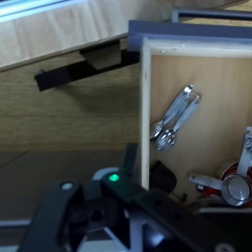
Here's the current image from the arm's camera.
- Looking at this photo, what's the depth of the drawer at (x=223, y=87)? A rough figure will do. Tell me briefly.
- Maybe 53 cm.
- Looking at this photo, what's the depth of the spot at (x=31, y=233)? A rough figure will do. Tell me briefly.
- Maybe 9 cm.
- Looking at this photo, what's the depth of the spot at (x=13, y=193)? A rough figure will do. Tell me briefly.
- Maybe 69 cm.
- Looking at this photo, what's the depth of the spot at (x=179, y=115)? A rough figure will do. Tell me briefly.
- Maybe 53 cm.
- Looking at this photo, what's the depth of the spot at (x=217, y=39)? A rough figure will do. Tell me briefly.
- Maybe 39 cm.
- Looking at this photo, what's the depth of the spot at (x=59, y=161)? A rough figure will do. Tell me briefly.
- Maybe 105 cm.
